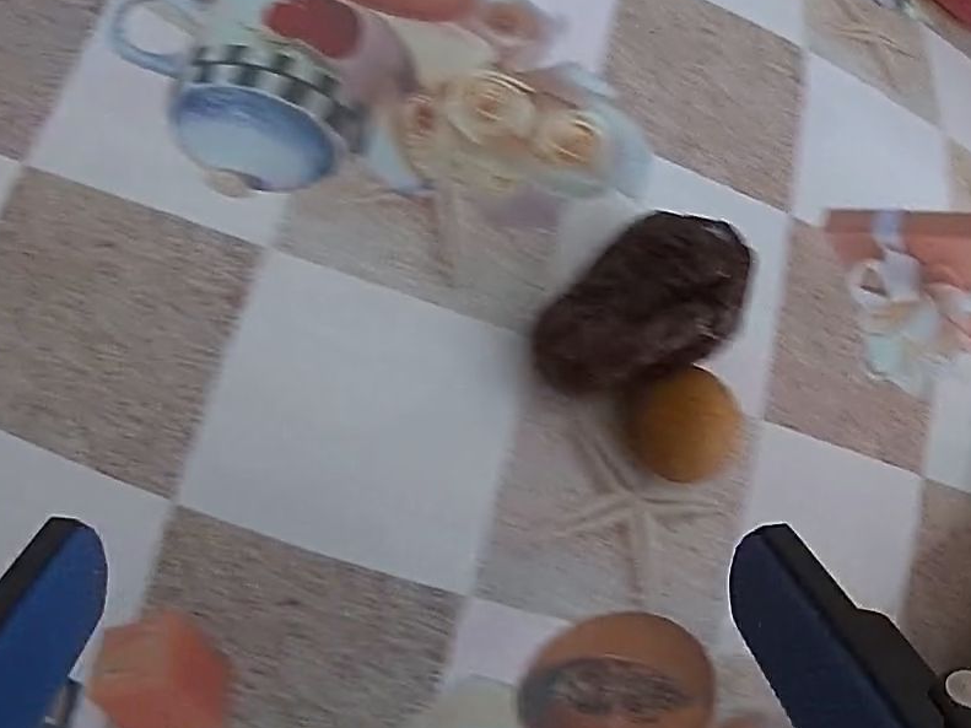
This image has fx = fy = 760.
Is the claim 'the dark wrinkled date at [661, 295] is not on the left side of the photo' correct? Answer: yes
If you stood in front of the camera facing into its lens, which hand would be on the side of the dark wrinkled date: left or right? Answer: left
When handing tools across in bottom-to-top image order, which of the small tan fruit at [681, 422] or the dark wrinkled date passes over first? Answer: the small tan fruit
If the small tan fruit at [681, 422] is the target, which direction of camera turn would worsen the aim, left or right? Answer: left
